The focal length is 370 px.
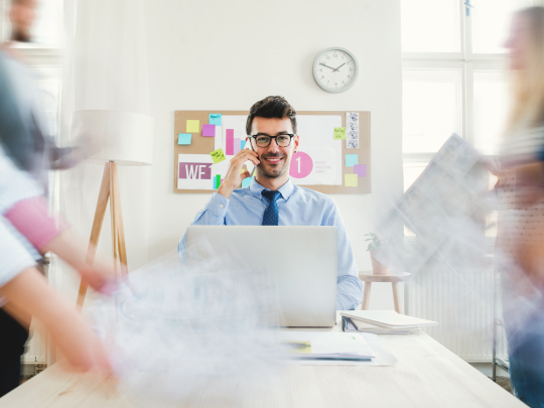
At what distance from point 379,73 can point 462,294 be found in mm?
2431

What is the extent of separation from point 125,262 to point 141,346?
65.7 inches

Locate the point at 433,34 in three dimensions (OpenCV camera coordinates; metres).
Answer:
(1.29, -1.35, 2.98)

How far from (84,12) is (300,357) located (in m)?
2.53

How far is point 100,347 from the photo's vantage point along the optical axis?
44cm

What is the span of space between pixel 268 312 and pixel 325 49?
2.49 m

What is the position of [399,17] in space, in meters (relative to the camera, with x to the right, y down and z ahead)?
(0.93, -1.35, 2.72)

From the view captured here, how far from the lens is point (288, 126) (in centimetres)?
180

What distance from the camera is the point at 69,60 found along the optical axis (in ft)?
7.47

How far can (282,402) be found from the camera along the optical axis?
1.88 feet

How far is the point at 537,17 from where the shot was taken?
0.45 m

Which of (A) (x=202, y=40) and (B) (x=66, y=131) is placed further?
(A) (x=202, y=40)

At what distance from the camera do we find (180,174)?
2706 mm

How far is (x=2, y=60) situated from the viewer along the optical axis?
1.22 metres

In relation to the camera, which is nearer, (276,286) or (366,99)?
(276,286)

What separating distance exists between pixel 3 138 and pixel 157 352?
111 centimetres

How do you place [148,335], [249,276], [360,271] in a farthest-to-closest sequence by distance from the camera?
[360,271] > [249,276] > [148,335]

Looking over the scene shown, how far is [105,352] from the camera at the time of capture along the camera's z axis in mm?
445

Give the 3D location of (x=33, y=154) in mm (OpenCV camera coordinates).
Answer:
(-885, -183, 1373)

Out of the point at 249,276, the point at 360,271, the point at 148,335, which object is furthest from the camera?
the point at 360,271

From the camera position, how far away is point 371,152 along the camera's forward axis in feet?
8.93

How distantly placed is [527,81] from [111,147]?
6.21 ft
